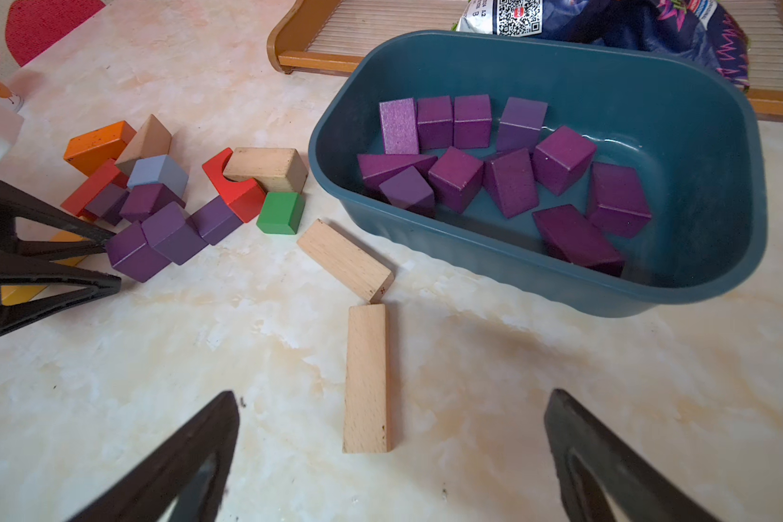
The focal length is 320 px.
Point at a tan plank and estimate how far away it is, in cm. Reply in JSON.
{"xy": [356, 269], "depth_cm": 22.1}
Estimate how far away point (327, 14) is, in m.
0.417
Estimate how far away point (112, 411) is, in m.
0.212
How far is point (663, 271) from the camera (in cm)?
19.5
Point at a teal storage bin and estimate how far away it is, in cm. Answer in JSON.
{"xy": [667, 120], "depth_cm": 21.8}
